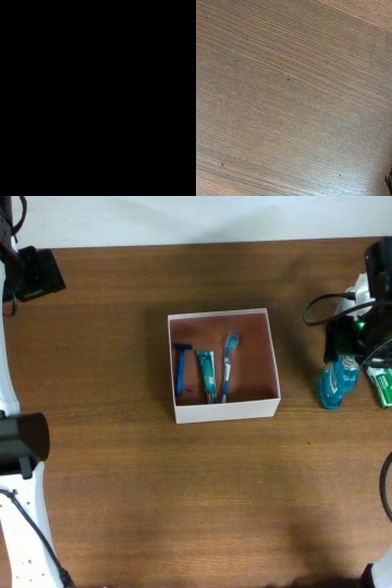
The z-distance from the camera to the spot at (x=376, y=12) is 30 cm.
distance from the spot at (x=225, y=19) to the spot at (x=333, y=8) is roughly 14 cm
The camera sees the spot at (x=333, y=8) at a depth of 29 cm.
